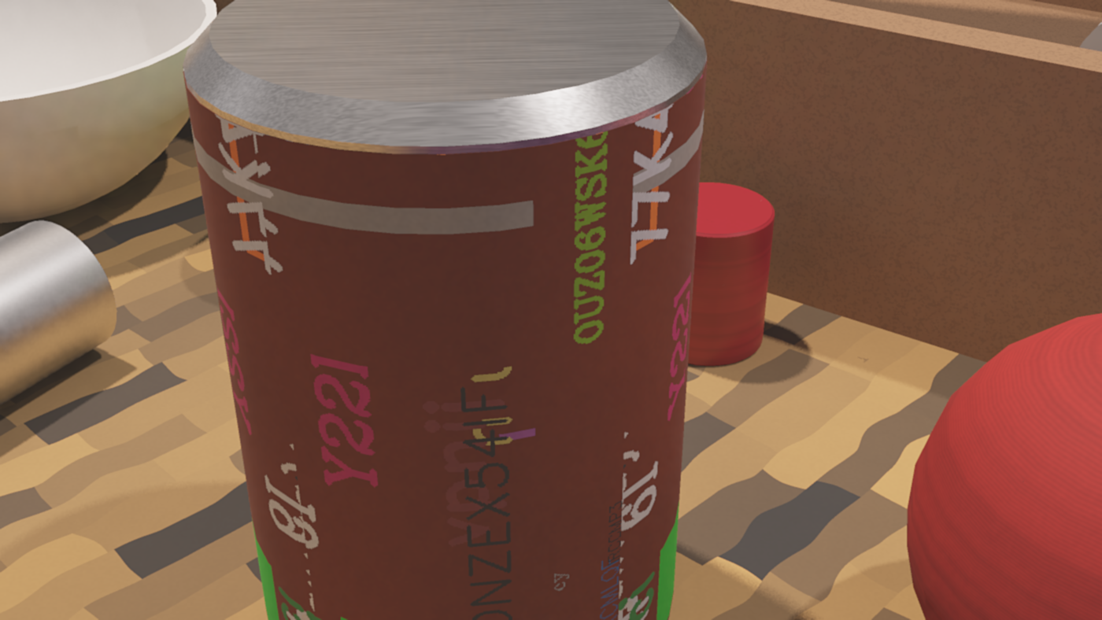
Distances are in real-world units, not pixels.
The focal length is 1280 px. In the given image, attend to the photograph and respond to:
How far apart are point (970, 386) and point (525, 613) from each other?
3.07 inches

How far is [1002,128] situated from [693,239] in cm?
12.2

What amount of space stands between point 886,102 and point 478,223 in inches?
6.49

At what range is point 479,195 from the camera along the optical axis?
15.6cm

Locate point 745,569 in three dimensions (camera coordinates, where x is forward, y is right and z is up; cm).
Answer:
(24.4, 3.7, -4.9)

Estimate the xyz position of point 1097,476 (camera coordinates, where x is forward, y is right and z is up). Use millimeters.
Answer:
(172, 74, -22)

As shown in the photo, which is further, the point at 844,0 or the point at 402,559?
the point at 844,0

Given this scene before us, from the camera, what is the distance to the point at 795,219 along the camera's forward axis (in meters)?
0.321

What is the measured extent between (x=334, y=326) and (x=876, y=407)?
16.1 centimetres

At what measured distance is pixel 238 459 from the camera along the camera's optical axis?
0.898 feet

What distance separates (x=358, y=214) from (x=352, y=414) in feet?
0.102

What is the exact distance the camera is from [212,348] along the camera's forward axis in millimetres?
312

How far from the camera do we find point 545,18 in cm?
18.1

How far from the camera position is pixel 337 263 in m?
0.162

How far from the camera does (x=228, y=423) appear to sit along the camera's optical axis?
285 millimetres

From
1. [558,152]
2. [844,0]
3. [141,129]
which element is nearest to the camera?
[558,152]

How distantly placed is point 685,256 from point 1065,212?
13.3 cm

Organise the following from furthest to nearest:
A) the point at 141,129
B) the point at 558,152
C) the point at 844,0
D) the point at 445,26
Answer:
the point at 844,0 > the point at 141,129 > the point at 445,26 > the point at 558,152

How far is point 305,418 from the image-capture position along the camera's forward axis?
17.9 centimetres

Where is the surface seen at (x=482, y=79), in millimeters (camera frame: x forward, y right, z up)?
(160, -9, 29)

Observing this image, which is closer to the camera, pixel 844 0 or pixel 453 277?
pixel 453 277

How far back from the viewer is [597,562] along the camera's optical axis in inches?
7.64

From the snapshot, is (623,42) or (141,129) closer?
(623,42)
